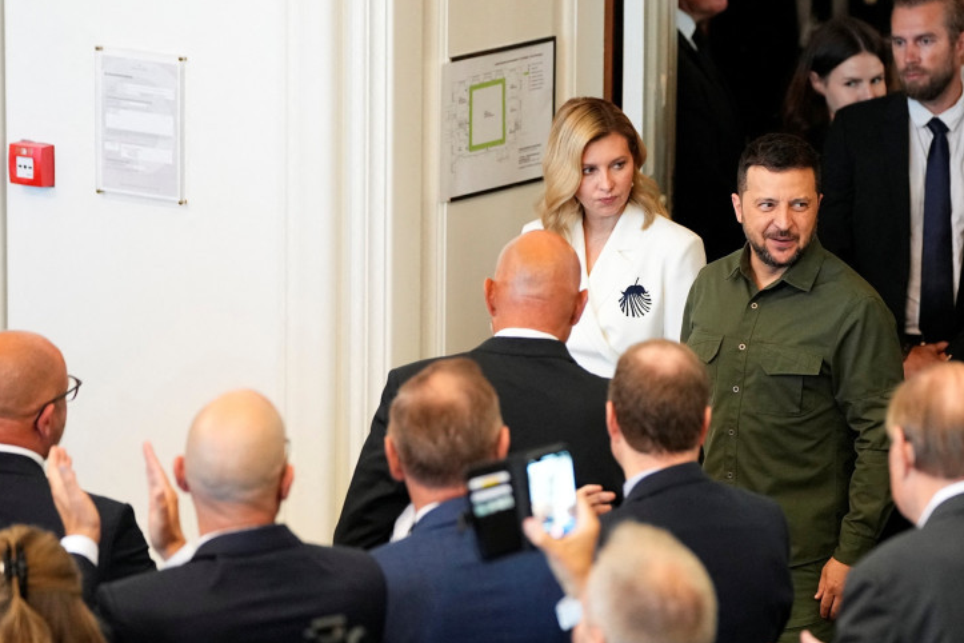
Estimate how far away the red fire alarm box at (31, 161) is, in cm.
1166.4
